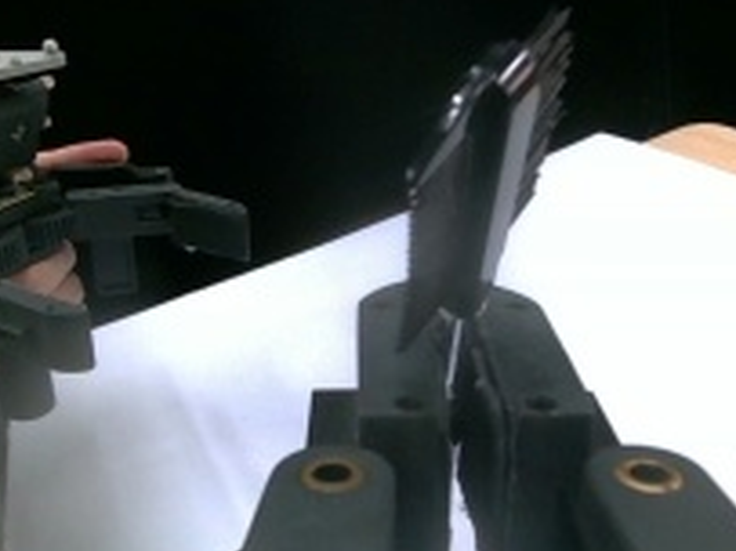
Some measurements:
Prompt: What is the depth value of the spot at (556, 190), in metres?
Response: About 0.581 metres from the camera.

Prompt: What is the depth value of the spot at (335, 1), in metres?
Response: About 1.292 metres from the camera.

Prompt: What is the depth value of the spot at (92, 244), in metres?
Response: About 0.340 metres from the camera.

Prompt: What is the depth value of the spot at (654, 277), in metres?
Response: About 0.454 metres from the camera.

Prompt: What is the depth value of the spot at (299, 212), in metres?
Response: About 1.388 metres from the camera.

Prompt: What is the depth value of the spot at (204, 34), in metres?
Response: About 1.224 metres from the camera.

